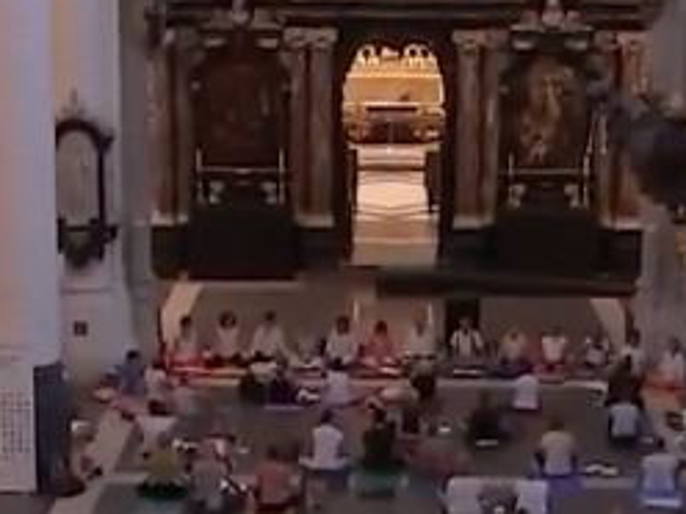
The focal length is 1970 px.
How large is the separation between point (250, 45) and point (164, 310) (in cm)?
416

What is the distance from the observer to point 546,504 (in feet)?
50.4

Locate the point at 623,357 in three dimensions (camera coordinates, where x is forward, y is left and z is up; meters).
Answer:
(20.72, -2.88, -1.05)

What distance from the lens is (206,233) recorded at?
86.7 ft

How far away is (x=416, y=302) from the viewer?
956 inches

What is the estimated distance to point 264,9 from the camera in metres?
26.1

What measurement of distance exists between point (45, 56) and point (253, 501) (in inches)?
156

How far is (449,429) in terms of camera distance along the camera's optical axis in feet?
60.8

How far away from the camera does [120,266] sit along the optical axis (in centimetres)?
2108

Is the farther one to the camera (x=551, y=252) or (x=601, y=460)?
(x=551, y=252)

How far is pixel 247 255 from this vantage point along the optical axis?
26.3 metres

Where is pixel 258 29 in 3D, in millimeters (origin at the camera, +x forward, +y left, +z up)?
(26114, 1121, 3003)

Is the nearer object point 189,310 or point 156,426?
point 156,426

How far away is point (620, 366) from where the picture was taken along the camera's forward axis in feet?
64.6

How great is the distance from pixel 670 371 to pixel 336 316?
5.19m

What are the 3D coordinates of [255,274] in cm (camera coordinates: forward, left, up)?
(2626, 116, -24)

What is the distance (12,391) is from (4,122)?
2215mm

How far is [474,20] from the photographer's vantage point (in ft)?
86.4

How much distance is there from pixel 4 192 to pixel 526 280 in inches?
396

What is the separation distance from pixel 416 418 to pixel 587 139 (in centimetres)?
945
